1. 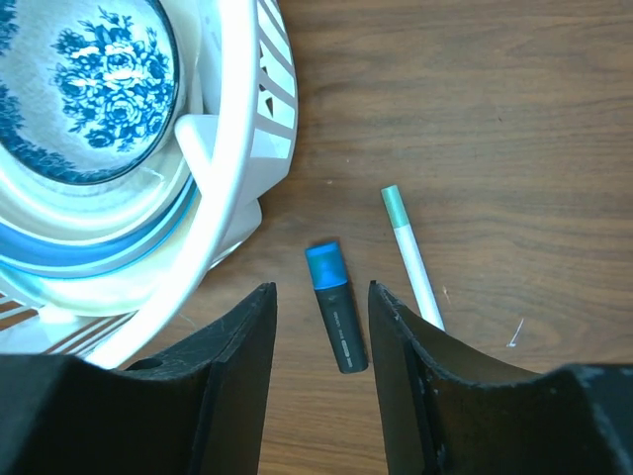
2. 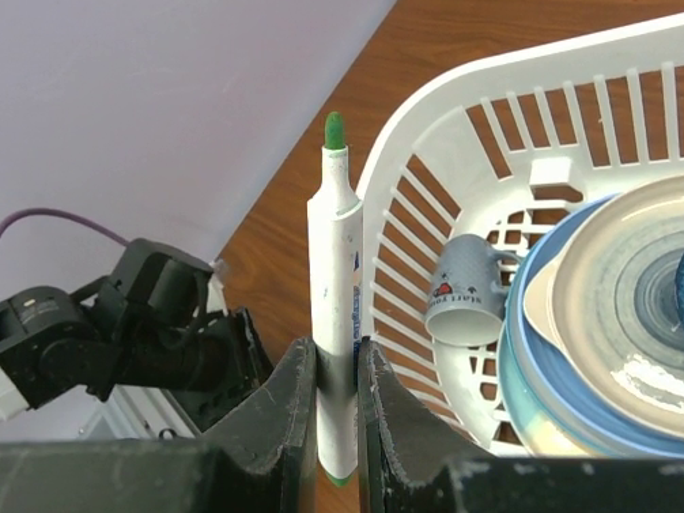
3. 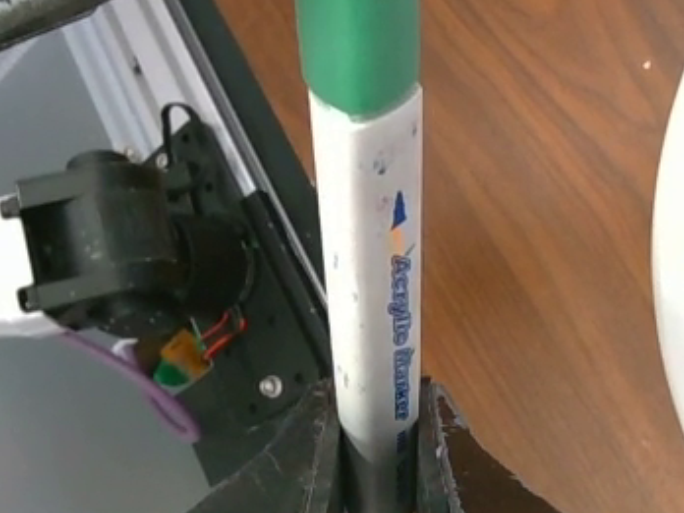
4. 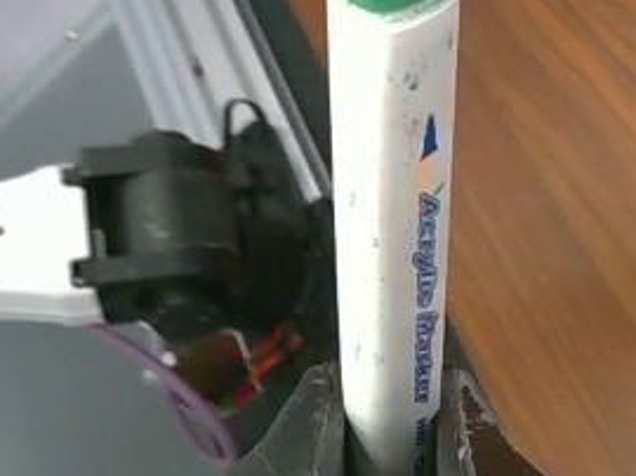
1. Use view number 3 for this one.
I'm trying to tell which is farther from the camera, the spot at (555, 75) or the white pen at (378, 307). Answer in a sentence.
Comparing the white pen at (378, 307) and the spot at (555, 75), the more distant object is the spot at (555, 75).
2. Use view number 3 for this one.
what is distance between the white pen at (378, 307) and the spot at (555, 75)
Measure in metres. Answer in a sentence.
The Euclidean distance from the white pen at (378, 307) to the spot at (555, 75) measures 0.337 meters.
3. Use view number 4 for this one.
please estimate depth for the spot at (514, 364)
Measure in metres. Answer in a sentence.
The distance between the lens and the spot at (514, 364) is 0.453 meters.
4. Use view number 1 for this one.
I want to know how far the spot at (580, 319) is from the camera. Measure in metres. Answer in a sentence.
The z-distance from the camera to the spot at (580, 319) is 0.278 meters.
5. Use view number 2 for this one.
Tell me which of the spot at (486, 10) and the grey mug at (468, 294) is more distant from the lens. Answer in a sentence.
Between the spot at (486, 10) and the grey mug at (468, 294), the one lying at greater depth is the spot at (486, 10).
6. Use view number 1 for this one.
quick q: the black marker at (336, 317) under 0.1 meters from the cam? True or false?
False
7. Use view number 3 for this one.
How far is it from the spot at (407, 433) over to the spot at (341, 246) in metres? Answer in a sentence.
Going straight from the spot at (407, 433) to the spot at (341, 246) covers 0.039 meters.
